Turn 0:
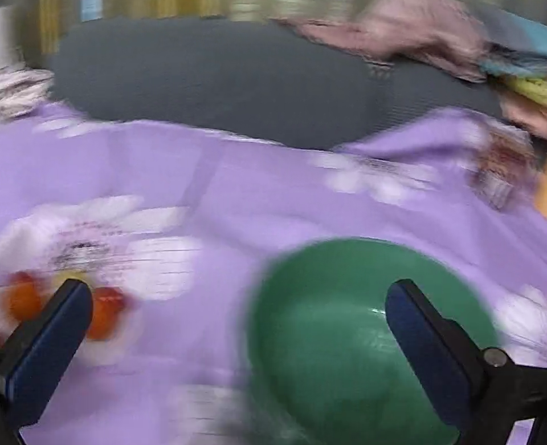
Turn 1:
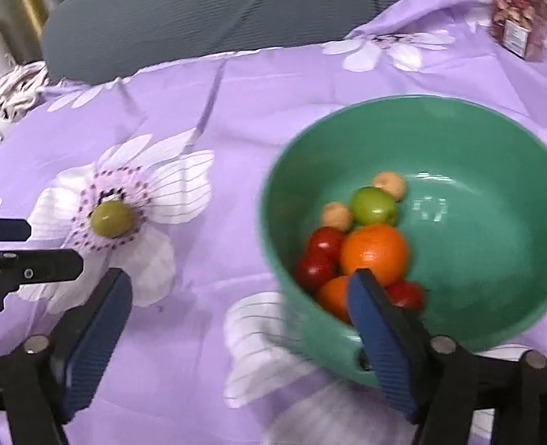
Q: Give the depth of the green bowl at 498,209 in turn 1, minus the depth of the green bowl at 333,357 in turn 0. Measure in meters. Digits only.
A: -0.051
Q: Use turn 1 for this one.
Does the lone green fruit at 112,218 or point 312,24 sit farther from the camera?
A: point 312,24
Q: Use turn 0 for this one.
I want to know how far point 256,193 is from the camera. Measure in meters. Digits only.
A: 0.485
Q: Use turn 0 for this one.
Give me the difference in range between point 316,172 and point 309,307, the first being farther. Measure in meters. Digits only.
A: 0.240
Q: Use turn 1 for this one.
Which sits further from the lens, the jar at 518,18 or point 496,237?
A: jar at 518,18
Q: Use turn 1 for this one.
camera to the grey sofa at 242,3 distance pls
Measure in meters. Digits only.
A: 0.547
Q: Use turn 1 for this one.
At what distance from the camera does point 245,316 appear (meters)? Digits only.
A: 0.207
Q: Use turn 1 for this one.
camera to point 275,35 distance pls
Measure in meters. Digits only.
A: 0.573
